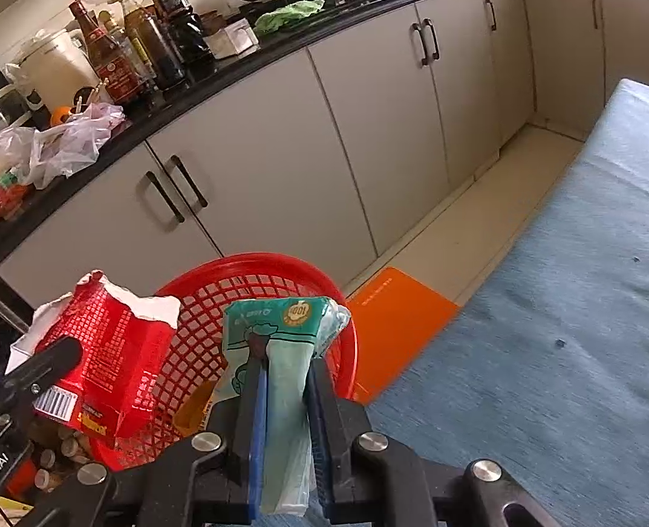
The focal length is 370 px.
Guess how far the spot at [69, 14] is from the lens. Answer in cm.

The estimated depth of the spot at [69, 14] from the camera is 70.4 centimetres.

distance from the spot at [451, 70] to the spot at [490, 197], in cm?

distance from the spot at [451, 70] to the spot at [490, 197] is roughly 49.2 centimetres

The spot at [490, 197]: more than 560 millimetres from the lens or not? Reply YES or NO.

YES

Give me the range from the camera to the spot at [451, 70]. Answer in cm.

In camera coordinates, the spot at [451, 70] has a depth of 100.0 centimetres.

